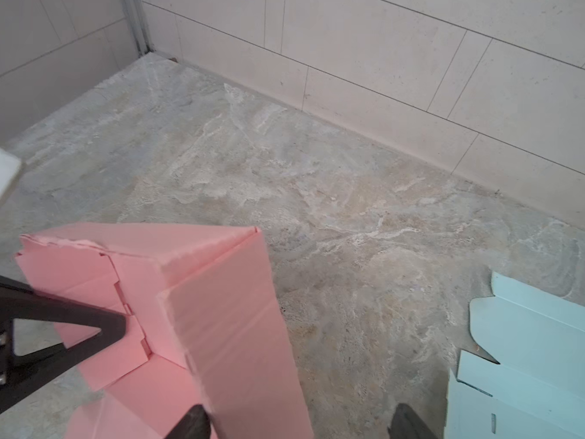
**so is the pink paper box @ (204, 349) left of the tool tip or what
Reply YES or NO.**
YES

